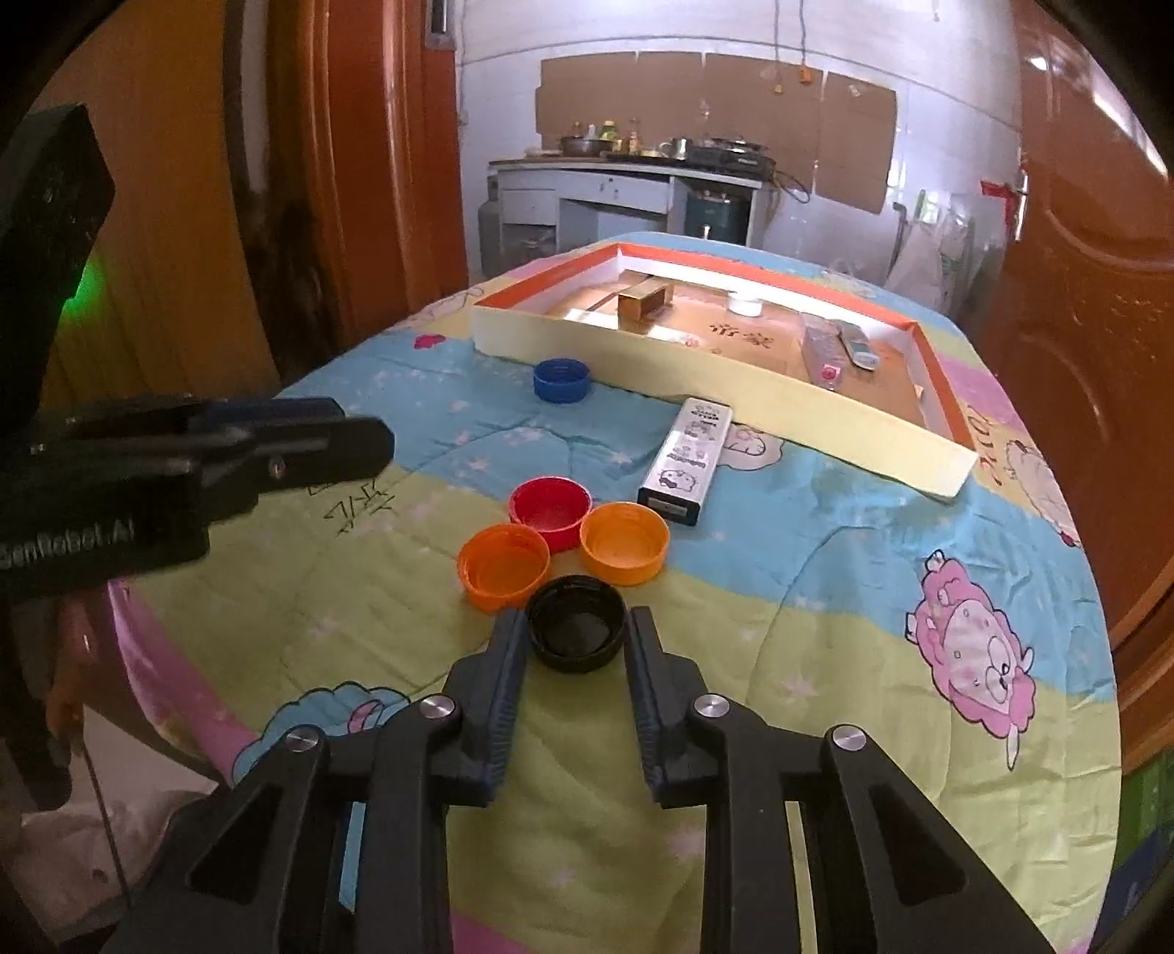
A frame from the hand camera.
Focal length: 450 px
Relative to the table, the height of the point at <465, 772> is 4.5 cm.
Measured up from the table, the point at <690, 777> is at 4.5 cm.
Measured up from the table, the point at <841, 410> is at 2.6 cm.
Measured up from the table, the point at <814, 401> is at 2.5 cm.
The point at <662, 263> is 1.6 cm above the table.
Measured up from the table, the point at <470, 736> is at 4.3 cm.
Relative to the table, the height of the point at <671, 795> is 4.2 cm.
